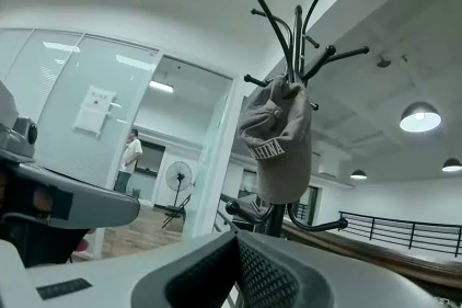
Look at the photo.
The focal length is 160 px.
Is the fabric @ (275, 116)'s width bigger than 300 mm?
no
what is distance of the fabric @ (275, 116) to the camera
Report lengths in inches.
I'd estimate 11.8 in.
